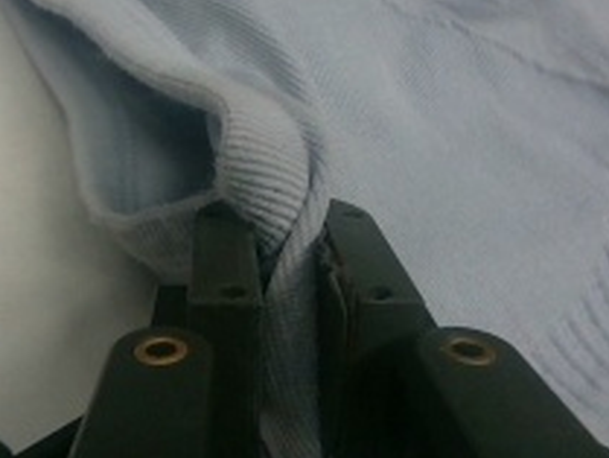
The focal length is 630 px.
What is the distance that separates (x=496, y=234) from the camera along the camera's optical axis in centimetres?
18.1

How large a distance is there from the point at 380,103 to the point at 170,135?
0.214 ft

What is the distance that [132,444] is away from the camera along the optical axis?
0.06 metres

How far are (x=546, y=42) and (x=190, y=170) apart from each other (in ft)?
0.49

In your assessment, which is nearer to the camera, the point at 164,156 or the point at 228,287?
the point at 228,287

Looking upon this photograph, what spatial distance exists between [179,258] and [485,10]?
158mm

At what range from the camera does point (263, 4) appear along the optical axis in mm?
163

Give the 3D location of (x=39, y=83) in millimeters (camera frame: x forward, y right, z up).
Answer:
(159, -70, 39)

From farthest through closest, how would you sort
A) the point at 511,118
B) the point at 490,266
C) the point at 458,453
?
1. the point at 511,118
2. the point at 490,266
3. the point at 458,453

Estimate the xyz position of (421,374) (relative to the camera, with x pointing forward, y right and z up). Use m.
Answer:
(0.073, 0.013, -0.016)

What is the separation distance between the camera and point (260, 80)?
5.73 inches

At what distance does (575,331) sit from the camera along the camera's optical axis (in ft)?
0.59

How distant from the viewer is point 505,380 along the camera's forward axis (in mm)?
71

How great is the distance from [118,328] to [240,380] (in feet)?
0.18

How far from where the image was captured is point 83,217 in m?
0.14

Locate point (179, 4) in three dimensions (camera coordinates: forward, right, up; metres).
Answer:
(0.158, -0.032, 0.057)

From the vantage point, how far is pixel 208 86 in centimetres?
11.3

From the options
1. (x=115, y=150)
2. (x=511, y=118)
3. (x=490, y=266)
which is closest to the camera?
(x=115, y=150)

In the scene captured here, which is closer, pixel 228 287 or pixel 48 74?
pixel 228 287

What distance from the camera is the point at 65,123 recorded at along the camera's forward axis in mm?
154

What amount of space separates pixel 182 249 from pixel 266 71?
5.5 cm

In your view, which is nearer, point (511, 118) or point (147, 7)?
point (147, 7)
